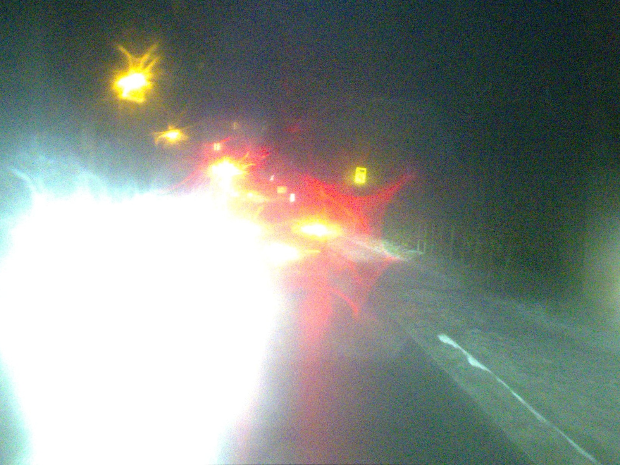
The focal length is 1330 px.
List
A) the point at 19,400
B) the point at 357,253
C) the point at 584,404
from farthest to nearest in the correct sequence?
the point at 357,253 > the point at 19,400 > the point at 584,404

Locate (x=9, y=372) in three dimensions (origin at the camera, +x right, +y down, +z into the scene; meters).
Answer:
(-2.71, 1.26, 11.98)

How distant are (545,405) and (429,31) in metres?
36.4

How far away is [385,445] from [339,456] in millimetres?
600

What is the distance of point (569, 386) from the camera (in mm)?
10419

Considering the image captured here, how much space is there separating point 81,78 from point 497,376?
3786 centimetres

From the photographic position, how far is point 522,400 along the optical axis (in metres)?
10.1

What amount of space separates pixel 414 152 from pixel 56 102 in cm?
1983

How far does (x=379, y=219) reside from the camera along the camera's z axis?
182 feet

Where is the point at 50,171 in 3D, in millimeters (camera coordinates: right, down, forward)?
(-7670, -1787, 39256)

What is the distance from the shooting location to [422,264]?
31492 mm

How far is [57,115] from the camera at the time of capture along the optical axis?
39323 mm

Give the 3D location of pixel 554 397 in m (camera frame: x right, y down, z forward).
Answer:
(1.84, 1.24, 9.98)

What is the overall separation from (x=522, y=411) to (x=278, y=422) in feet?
5.83

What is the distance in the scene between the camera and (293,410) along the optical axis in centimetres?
969

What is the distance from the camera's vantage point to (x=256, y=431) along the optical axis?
350 inches

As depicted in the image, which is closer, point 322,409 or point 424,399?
point 322,409

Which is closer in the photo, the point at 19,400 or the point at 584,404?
the point at 584,404

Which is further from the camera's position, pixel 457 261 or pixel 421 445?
pixel 457 261

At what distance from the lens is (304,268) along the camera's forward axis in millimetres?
24292

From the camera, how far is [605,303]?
62.1 ft

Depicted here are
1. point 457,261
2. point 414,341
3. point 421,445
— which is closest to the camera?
point 421,445

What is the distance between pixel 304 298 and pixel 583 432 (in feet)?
51.9
